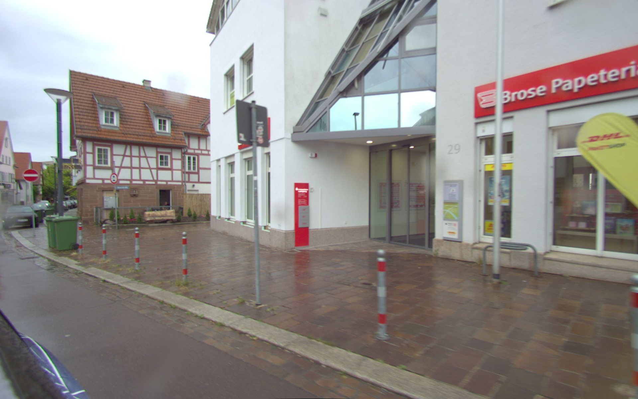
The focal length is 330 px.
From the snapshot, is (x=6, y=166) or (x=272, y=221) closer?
(x=272, y=221)

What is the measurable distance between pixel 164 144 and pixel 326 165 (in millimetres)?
18363

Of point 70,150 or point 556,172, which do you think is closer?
point 556,172

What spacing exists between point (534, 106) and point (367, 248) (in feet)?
16.6

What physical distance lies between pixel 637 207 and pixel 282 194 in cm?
748

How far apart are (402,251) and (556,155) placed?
13.0ft

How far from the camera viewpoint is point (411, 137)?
9486 mm

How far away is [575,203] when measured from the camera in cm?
655

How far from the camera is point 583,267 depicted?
226 inches

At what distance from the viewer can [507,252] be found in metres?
6.74

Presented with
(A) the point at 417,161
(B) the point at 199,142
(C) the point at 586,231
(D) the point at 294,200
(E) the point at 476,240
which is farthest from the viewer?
(B) the point at 199,142

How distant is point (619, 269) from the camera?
5352 mm

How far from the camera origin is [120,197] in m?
22.7

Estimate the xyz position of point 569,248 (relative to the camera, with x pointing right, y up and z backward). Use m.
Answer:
(4.71, -0.90, -6.13)

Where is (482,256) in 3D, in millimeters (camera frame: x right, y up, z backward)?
(3625, -1221, -7139)

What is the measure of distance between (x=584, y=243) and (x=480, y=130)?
9.50ft

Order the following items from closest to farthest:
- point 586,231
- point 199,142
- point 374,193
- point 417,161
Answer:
1. point 586,231
2. point 374,193
3. point 417,161
4. point 199,142

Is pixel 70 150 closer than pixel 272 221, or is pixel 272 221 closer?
pixel 272 221

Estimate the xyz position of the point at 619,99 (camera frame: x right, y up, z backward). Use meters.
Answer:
(4.99, 1.57, -5.42)

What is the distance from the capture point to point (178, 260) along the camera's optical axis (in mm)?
25325

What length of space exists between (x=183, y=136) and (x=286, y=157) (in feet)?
63.7

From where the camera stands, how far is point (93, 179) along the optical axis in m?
21.7

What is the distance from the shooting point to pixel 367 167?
1091cm
